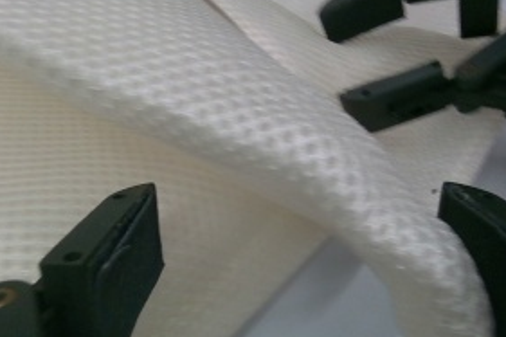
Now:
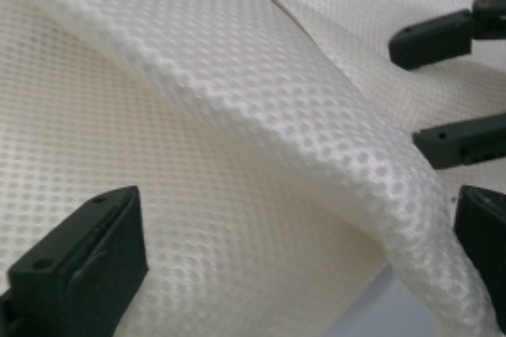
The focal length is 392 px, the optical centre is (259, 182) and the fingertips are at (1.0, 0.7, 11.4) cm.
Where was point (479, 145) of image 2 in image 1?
[407, 100]
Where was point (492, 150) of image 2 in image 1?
[419, 103]
